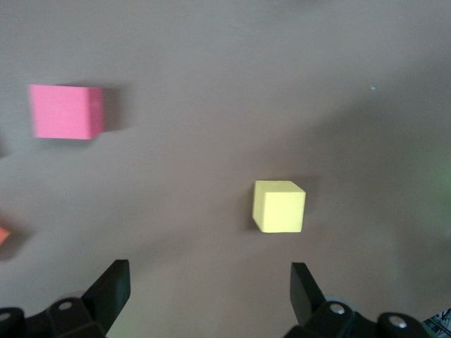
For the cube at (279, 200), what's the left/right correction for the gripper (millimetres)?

From here, 83 millimetres right.

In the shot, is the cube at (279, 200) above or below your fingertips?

In the shot, the cube at (279, 200) is above the fingertips.

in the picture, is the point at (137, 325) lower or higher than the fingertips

In the picture, the point at (137, 325) appears lower than the fingertips.

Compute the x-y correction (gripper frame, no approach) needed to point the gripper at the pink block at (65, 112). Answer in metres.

Move the gripper 0.179 metres left and 0.118 metres up.

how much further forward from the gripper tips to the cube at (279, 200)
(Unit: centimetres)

About 22.6 centimetres along the axis.

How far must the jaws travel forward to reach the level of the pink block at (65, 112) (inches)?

6.4 inches.

